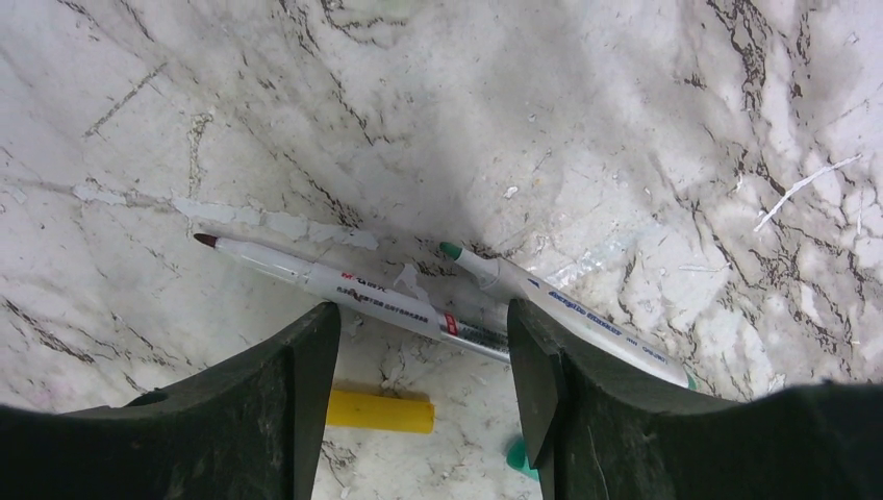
Query: As pictured, are the gripper fingers to the right or the left of the yellow cap at 357,410?
A: right
B: left
Result: A
Query: Please indicate whether the gripper jaws are to the right or left of the white pen at 335,285 in the image.
A: left
B: right
Result: B
Query: To head to the yellow cap at 357,410, should the white pen at 335,285 move down or up in the image?
A: down
B: up
Result: A
